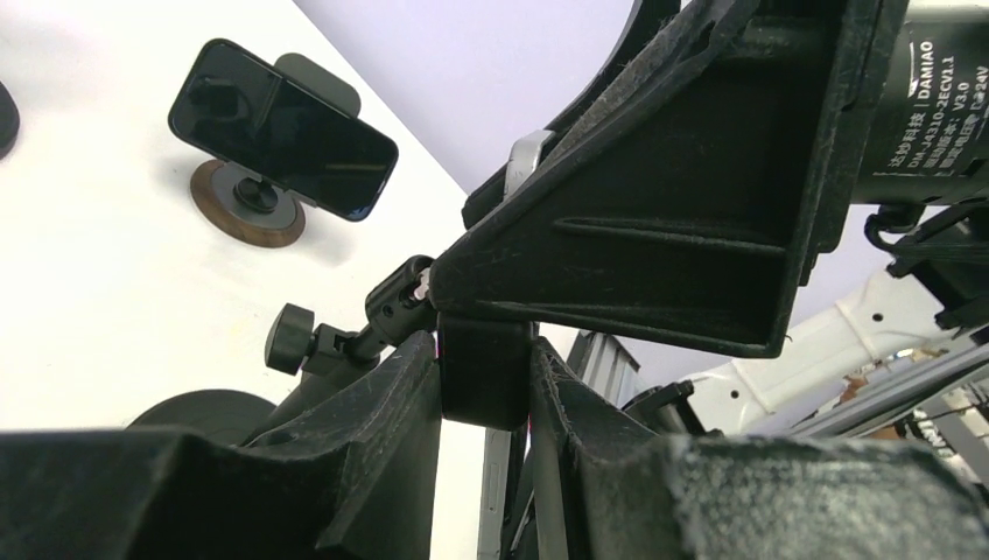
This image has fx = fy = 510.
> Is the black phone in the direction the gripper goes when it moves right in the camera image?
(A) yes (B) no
B
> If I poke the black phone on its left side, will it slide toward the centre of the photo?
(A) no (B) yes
B
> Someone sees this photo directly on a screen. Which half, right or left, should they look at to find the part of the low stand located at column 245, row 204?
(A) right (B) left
B
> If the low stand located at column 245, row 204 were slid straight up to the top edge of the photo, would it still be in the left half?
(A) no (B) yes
B
